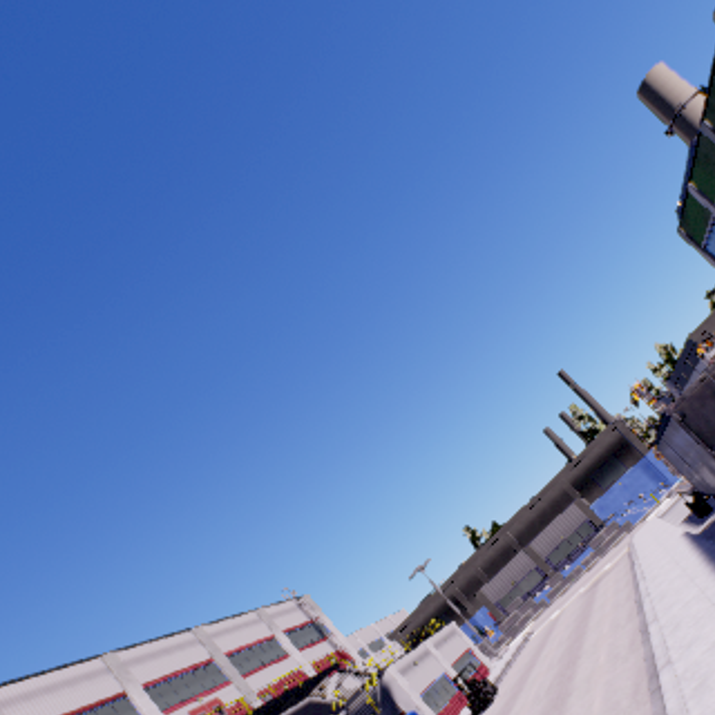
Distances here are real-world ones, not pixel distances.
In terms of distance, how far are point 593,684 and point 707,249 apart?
148 ft

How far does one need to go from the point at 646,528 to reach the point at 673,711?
44.7m

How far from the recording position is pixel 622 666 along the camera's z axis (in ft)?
52.8

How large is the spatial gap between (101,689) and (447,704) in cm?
1992

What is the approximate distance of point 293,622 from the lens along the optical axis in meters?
54.1

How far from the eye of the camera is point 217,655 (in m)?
43.3

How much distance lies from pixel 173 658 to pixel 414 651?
14921 millimetres

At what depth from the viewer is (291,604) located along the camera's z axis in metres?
56.3

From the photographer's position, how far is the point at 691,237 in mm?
54224

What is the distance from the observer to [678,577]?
63.0 feet

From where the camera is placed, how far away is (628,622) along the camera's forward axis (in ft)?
69.5

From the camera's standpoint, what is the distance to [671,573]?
68.8 ft

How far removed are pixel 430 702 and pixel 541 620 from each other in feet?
81.9

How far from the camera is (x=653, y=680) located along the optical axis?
12.4 meters

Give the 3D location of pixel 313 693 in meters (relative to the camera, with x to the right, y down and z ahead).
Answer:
(-2.98, 23.37, 47.09)

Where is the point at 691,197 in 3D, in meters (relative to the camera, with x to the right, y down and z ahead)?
(23.14, -10.70, 48.99)

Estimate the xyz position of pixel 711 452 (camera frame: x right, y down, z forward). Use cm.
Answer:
(740, 198, 1393)
